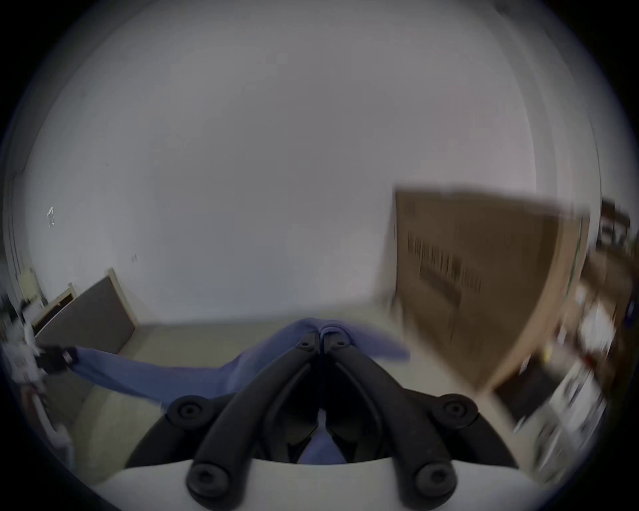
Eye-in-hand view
checking depth order, point (287, 273) or point (416, 353) nearer the camera?
Answer:
point (416, 353)
What is the depth value of point (437, 332)? (in mm) No need to be exact. Number only.
Answer:
499
Which lies at the greater depth: point (366, 222) or point (442, 353)?
Answer:
point (366, 222)
Quick one: depth of point (230, 195)? (in mm) No need to be exact. Number only.
Answer:
630
the depth at point (255, 139)? (in mm) No need to be exact. Number only.
Answer:
573
